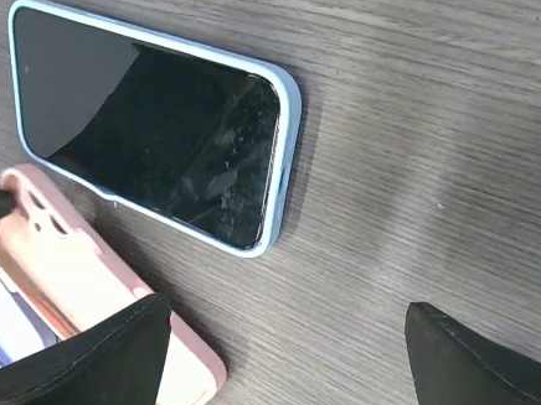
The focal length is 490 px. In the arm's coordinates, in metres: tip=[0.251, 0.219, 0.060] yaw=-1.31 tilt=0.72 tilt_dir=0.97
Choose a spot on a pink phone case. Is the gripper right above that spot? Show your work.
Pink phone case: pixel (49, 255)
Where the gripper would land: (348, 263)
Error right in the picture ≈ -0.172 m
Error up in the picture ≈ -0.025 m
Picture right, in the arm's axes = (cos(yaw), sin(yaw)) = (cos(-1.31), sin(-1.31)) = (0.258, -0.966)
Picture up, in the arm's axes = (-sin(yaw), cos(yaw)) = (0.966, 0.258)
Move = error right · picture right + error up · picture up = -0.172 · (0.258, -0.966) + (-0.025) · (0.966, 0.258) = (-0.069, 0.160) m
New position = tip + move = (0.251, 0.219) + (-0.069, 0.160) = (0.182, 0.379) m
Length of the move = √((-0.069)² + 0.160²) = 0.174 m
Lined up (within 0.02 m)? 0.174 ≥ 0.02, so no
